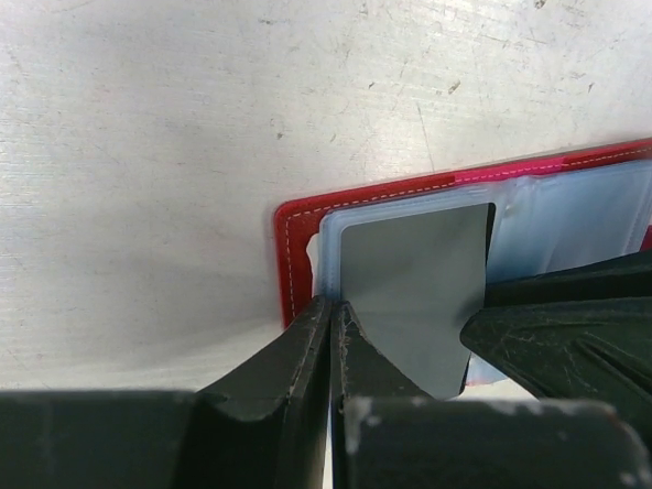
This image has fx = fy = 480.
How far are the surface at 473,164 and the surface at 464,90 from each other?
Options: 1.5 centimeters | 2.5 centimeters
Answer: 2.5 centimeters
farther from camera: the surface at 502,467 than the surface at 340,152?
Options: No | Yes
Answer: No
Camera distance of the surface at 18,247?
Options: 6.9 centimeters | 11.3 centimeters
Answer: 11.3 centimeters
Less than 30 centimeters from the camera: is that where the surface at 341,62 is?
Options: Yes | No
Answer: Yes
Report the depth value at the surface at 464,90.
Options: 13.7 centimeters | 24.3 centimeters | 43.0 centimeters | 7.7 centimeters
Answer: 13.7 centimeters
Looking at this photo, what's the depth of the surface at 473,164?
Options: 15.2 centimeters | 34.2 centimeters | 22.8 centimeters
Answer: 15.2 centimeters
